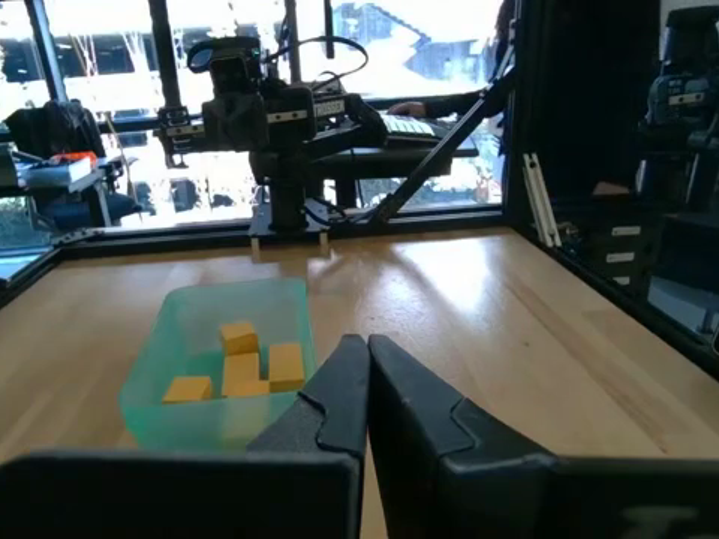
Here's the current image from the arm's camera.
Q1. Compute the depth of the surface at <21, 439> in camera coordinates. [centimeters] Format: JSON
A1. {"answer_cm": 35.1}

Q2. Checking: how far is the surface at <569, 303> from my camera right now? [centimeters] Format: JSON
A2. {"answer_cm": 53.9}

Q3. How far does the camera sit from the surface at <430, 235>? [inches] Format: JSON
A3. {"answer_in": 30.8}

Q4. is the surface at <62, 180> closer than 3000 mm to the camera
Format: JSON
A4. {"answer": true}

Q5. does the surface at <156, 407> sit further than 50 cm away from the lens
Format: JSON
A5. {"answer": false}

